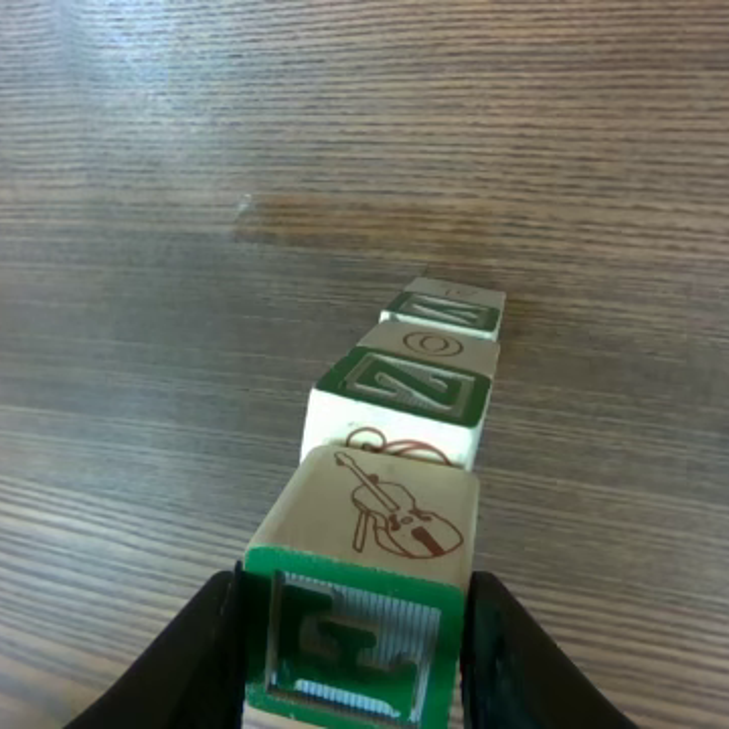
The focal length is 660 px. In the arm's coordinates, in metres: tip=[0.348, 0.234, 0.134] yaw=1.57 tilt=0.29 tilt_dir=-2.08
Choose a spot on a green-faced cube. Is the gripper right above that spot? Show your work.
Green-faced cube: pixel (359, 549)
Spot straight below the gripper: (354, 603)
Offset right in the picture ≈ 0.001 m
Offset up in the picture ≈ 0.011 m
Picture right, in the arm's axes = (cos(yaw), sin(yaw)) = (cos(1.57), sin(1.57)) = (0.001, 1.000)
Picture up, in the arm's axes = (-sin(yaw), cos(yaw)) = (-1.000, 0.001)
Move = offset right * picture right + offset up * picture up = 0.001 * (0.001, 1.000) + 0.011 * (-1.000, 0.001) = (-0.011, 0.001) m
New position = tip + move = (0.348, 0.234) + (-0.011, 0.001) = (0.337, 0.235) m
Distance to move = sqrt((-0.011)^2 + 0.001^2) = 0.011 m
Lined up (within 0.02 m)? 0.011 < 0.02, so yes
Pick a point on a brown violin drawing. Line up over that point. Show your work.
Brown violin drawing: pixel (414, 533)
Spot straight below the gripper: (354, 603)
Offset right in the picture ≈ 0.007 m
Offset up in the picture ≈ 0.011 m
Picture right, in the arm's axes = (cos(yaw), sin(yaw)) = (cos(1.57), sin(1.57)) = (0.001, 1.000)
Picture up, in the arm's axes = (-sin(yaw), cos(yaw)) = (-1.000, 0.001)
Move = offset right * picture right + offset up * picture up = 0.007 * (0.001, 1.000) + 0.011 * (-1.000, 0.001) = (-0.011, 0.007) m
New position = tip + move = (0.348, 0.234) + (-0.011, 0.007) = (0.337, 0.241) m
Distance to move = sqrt((-0.011)^2 + 0.007^2) = 0.013 m
Lined up before the move (within 0.02 m)? 0.013 < 0.02, so yes
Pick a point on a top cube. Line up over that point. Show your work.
Top cube: pixel (446, 304)
Spot straight below the gripper: (354, 603)
Offset right in the picture ≈ -0.003 m
Offset up in the picture ≈ 0.023 m
Picture right, in the arm's axes = (cos(yaw), sin(yaw)) = (cos(1.57), sin(1.57)) = (0.001, 1.000)
Picture up, in the arm's axes = (-sin(yaw), cos(yaw)) = (-1.000, 0.001)
Move = offset right * picture right + offset up * picture up = -0.003 * (0.001, 1.000) + 0.023 * (-1.000, 0.001) = (-0.023, -0.003) m
New position = tip + move = (0.348, 0.234) + (-0.023, -0.003) = (0.325, 0.231) m
Distance to move = sqrt((-0.023)^2 + (-0.003)^2) = 0.023 m
Lined up before the move (within 0.02 m)? 0.023 >= 0.02, so no
